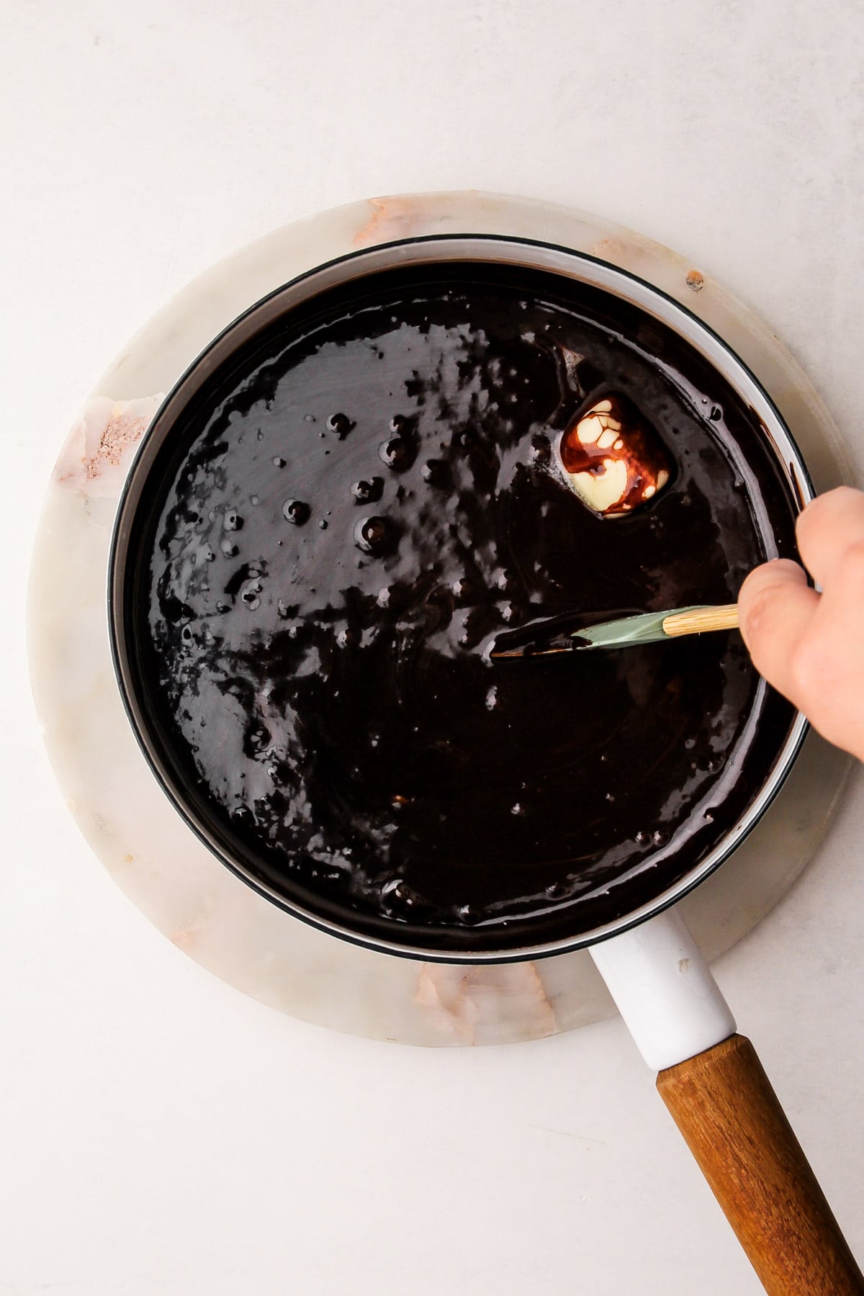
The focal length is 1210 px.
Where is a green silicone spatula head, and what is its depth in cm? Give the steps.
Position in the image: (622, 631)
Opposite edges: (489, 654), (736, 613)
Span in pixels = √((736 - 489)² + (654 - 613)²) = 250 px
Actual span ≈ 6.1 cm
Distance = focal length · actual span / span in pixels = 1210 · 6.1 / 250 = 29.5 cm
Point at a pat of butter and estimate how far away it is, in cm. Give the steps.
Position in the image: (613, 458)
Opposite edges: (593, 405), (633, 508)
Span in pixels = √((633 - 593)² + (508 - 405)²) = 110 px
Actual span ≈ 2.9 cm
Distance = focal length · actual span / span in pixels = 1210 · 2.9 / 110 = 31.9 cm
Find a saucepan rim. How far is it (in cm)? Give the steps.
Position in the image: (356, 270)
Opposite edges: (387, 949), (481, 233)
Span in pixels = √((481 - 387)² + (949 - 233)²) = 722 px
Actual span ≈ 18.2 cm
Distance = focal length · actual span / span in pixels = 1210 · 18.2 / 722 = 30.5 cm
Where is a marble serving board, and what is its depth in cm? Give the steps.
Position in the image: (147, 808)
Opposite edges: (328, 212), (380, 1035)
Span in pixels = √((380 - 328)² + (1035 - 212)²) = 825 px
Actual span ≈ 23.7 cm
Distance = focal length · actual span / span in pixels = 1210 · 23.7 / 825 = 34.8 cm
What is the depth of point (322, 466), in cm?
31.6
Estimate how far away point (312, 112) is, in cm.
36.3
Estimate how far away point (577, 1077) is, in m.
0.372
